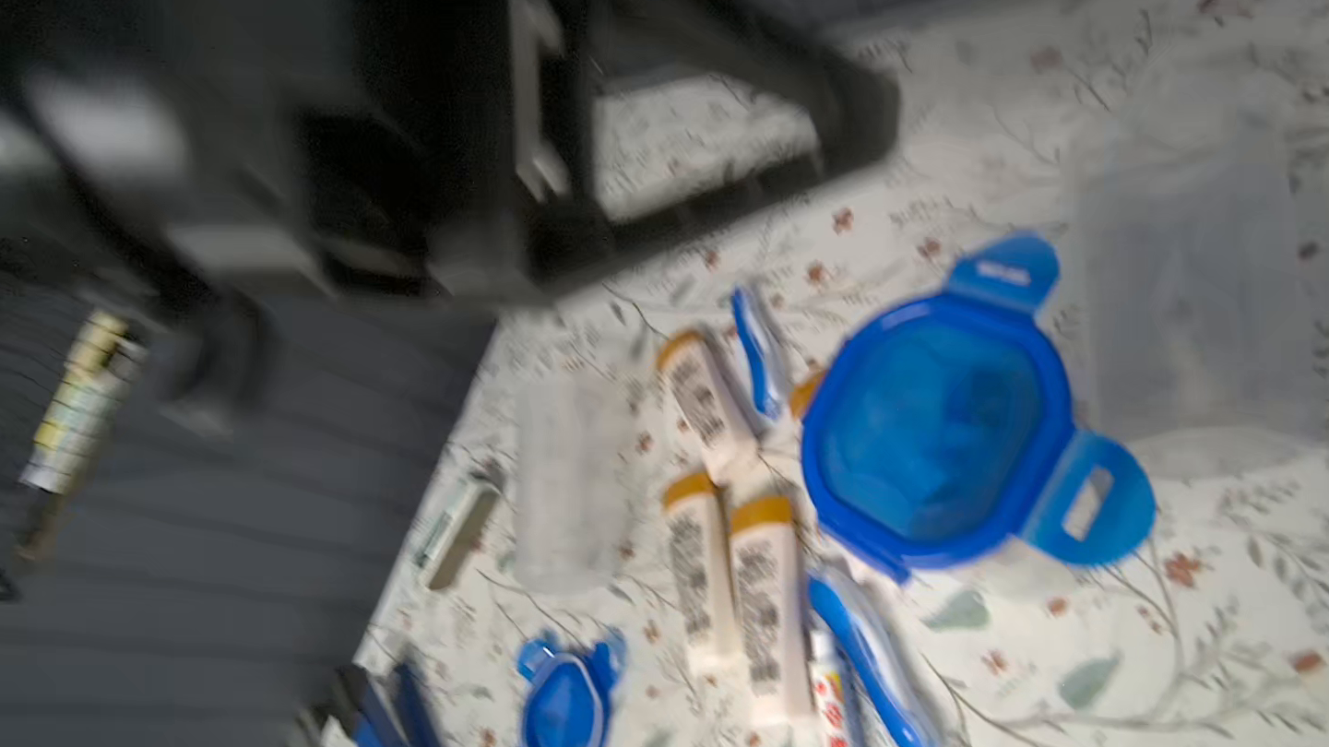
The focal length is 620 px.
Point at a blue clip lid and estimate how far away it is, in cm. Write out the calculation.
Location: (940, 433)
Endpoints: (812, 500), (1071, 395)
Size in pixels = √((1071 − 812)² + (500 − 395)²) = 279 px
Real size ≈ 8.3 cm
Depth = focal length × real size / size in pixels = 620 × 8.3 / 279 = 18.4 cm
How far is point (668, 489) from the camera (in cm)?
46.0
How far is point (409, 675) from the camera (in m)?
0.574
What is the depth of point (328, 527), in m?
0.652
